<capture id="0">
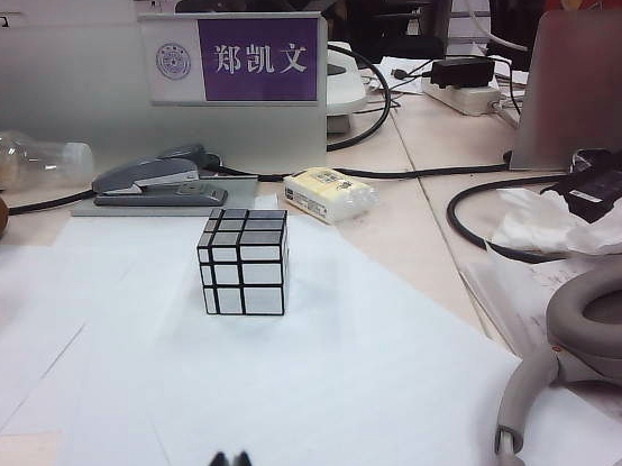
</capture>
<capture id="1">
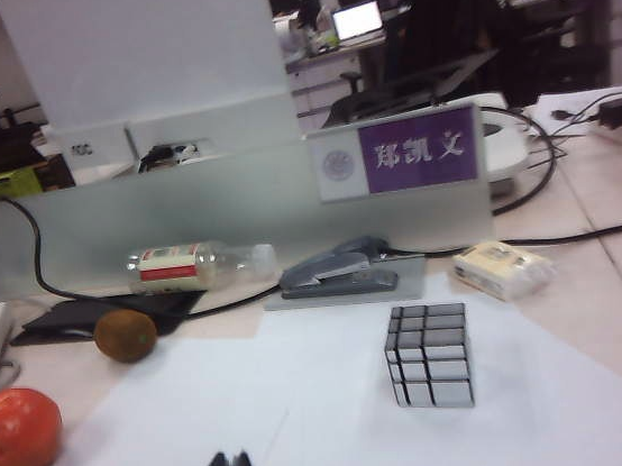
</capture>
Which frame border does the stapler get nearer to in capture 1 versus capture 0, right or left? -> Right
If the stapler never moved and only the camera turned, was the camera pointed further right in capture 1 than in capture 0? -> No
